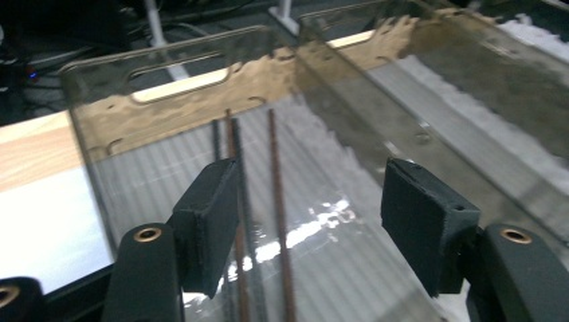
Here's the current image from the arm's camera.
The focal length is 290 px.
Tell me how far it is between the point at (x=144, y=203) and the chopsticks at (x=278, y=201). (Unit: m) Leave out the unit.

0.100

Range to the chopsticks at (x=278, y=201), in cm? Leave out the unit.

22.6

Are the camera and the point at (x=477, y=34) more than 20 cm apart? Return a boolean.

True

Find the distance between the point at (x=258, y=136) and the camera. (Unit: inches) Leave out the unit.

10.5

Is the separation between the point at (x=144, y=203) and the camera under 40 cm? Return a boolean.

True

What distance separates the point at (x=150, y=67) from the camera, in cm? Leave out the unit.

21.4

